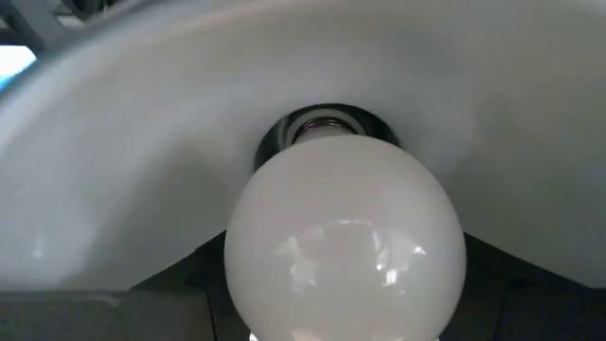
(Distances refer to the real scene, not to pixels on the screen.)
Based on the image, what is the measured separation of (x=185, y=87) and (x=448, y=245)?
82mm

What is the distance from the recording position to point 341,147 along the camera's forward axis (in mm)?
68

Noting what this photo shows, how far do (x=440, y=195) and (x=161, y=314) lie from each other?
5.8 cm

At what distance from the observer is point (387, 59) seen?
83mm

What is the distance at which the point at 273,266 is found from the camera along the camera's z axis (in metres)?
0.060

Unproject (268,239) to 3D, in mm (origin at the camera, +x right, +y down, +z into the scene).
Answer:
(-8, 14, 62)

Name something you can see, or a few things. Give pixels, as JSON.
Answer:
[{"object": "dark socket", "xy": [326, 130]}]

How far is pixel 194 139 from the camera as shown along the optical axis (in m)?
0.096

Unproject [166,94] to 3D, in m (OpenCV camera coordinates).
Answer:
(-0.043, -0.023, 0.091)

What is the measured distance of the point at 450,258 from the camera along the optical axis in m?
0.064

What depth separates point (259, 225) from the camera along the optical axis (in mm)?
64

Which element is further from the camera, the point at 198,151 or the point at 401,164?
the point at 198,151

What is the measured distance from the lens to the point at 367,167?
0.065m

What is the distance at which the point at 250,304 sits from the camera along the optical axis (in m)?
0.062

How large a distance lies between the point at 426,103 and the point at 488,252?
46mm

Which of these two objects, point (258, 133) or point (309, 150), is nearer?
point (309, 150)

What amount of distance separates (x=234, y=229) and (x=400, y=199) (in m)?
0.037

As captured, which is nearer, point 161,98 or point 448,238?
point 448,238
